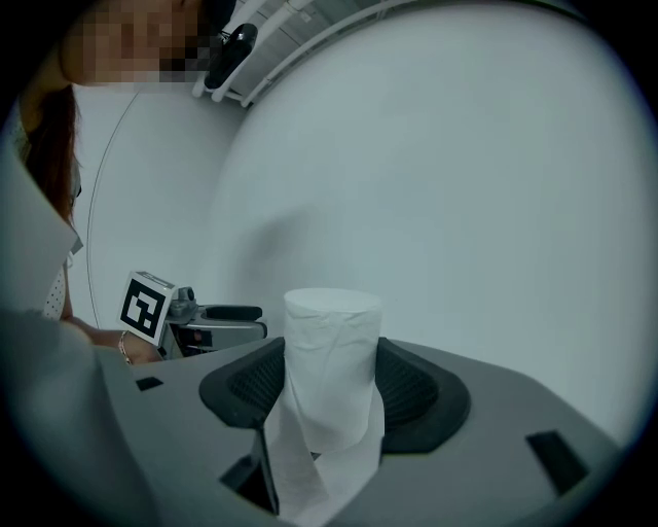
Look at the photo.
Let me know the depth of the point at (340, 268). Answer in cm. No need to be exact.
Close to 21 centimeters.

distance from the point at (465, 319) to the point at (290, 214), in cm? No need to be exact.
31 centimeters or so.

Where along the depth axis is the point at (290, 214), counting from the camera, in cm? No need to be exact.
Maybe 29 centimeters.

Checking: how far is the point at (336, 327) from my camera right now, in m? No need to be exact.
Maybe 0.07 meters.

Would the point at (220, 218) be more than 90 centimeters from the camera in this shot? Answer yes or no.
no

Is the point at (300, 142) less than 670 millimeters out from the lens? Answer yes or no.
yes

